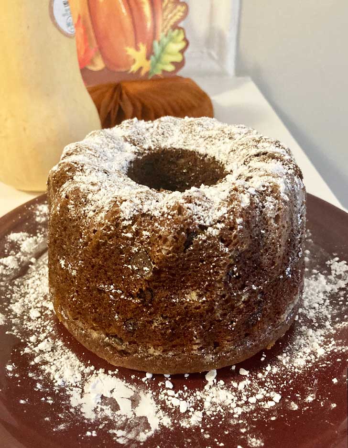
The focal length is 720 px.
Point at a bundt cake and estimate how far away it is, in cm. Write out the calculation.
Position in the image: (176, 243)
Endpoints: (49, 248), (304, 235)
Size in the image = sqrt((304 - 49)^2 + (248 - 235)^2) = 255 px
Physical size: about 16.5 cm
Distance from the camera = focal length * physical size / size in the image = 720 * 16.5 / 255 = 46.6 cm
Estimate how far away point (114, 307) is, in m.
0.465
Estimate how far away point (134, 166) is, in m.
0.530
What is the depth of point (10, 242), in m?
0.579
